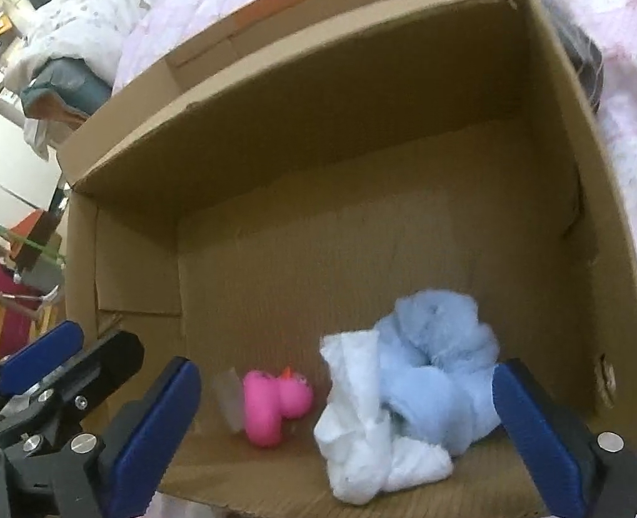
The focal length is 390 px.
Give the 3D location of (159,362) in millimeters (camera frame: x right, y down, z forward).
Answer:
(-121, 77, 266)

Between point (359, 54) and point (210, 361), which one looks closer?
point (359, 54)

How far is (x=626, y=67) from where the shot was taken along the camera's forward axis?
0.610 ft

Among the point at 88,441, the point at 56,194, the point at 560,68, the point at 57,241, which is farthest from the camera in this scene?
the point at 56,194

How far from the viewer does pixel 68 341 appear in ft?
0.57

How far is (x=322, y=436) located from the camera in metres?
0.14

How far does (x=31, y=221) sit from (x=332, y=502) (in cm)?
180.4

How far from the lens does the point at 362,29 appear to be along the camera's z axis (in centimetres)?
13.3

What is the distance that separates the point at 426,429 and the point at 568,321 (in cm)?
9.8

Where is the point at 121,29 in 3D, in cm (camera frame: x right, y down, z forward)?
(-33.2, -37.3, 49.0)

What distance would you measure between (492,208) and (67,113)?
55.4cm

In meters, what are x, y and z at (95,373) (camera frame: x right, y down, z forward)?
(-0.084, 0.042, 0.122)

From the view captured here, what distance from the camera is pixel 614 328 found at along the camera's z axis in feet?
0.35

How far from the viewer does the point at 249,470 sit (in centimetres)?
18.2

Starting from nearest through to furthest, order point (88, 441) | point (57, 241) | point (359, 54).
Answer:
point (88, 441), point (359, 54), point (57, 241)

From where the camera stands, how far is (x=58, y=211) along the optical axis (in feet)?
6.82

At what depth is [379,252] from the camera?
226 mm

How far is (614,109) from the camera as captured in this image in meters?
0.20

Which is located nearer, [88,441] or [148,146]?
[88,441]

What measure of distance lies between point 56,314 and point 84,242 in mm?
1454

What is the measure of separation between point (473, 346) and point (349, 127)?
13.3cm

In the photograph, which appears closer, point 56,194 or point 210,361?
point 210,361

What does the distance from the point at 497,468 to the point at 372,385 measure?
66mm
